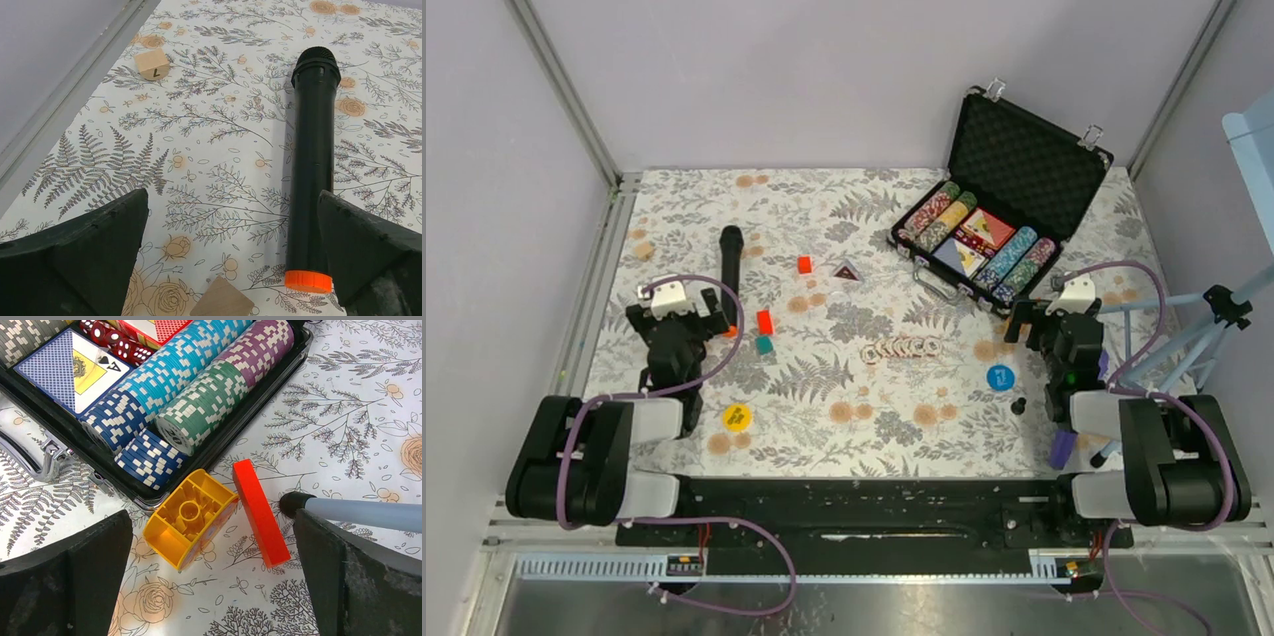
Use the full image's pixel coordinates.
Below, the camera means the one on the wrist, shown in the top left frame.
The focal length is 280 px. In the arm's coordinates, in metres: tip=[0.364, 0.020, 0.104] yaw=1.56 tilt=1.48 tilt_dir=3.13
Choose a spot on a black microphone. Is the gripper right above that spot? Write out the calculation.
Black microphone: at (313, 164)
Where the gripper would land: (228, 251)
Offset right in the picture ≈ 0.069 m
Offset up in the picture ≈ 0.062 m
Picture right, in the arm's axes = (cos(yaw), sin(yaw)) = (cos(1.56), sin(1.56)) = (0.011, 1.000)
Picture up, in the arm's axes = (-sin(yaw), cos(yaw)) = (-1.000, 0.011)
Move = offset right × picture right + offset up × picture up = 0.069 × (0.011, 1.000) + 0.062 × (-1.000, 0.011) = (-0.061, 0.070) m
New position = tip + move = (0.364, 0.020) + (-0.061, 0.070) = (0.303, 0.090) m
Length of the move = √((-0.061)² + 0.070²) = 0.093 m
Lined up (within 0.02 m)? 0.093 ≥ 0.02, so no
